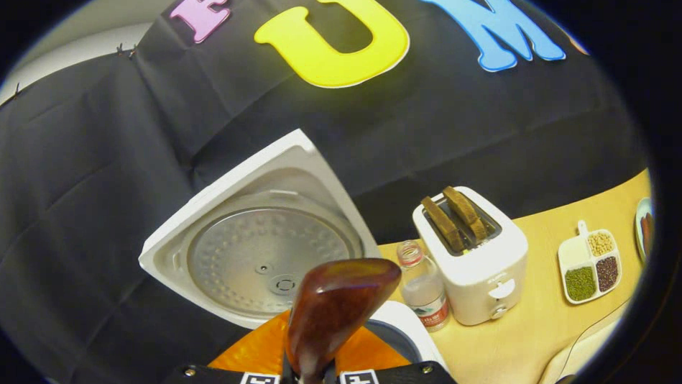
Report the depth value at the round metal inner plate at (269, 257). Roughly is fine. The round metal inner plate at (269, 257) sits 8 in from the camera.
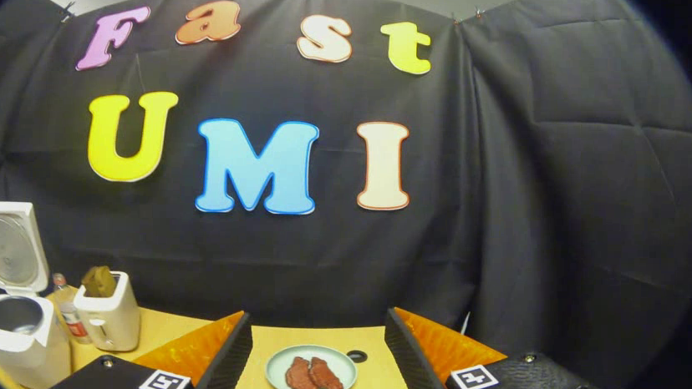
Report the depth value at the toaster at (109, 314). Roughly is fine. The toaster at (109, 314) sits 13 in from the camera.
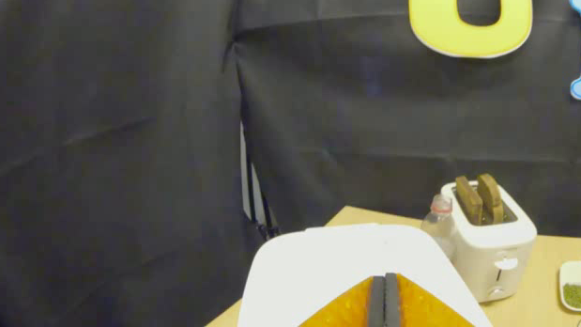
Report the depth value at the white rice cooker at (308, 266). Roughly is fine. The white rice cooker at (308, 266) sits 15 in from the camera.
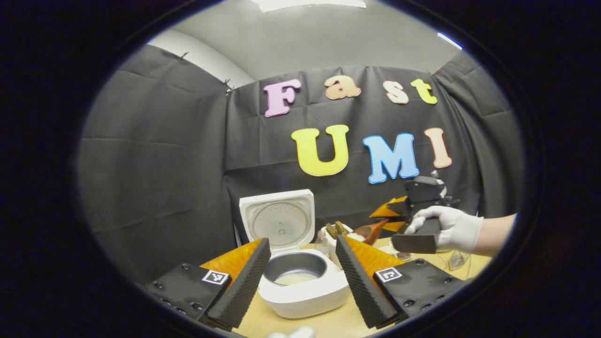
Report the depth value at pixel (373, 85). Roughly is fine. Pixel (373, 85) sits 35 in from the camera.
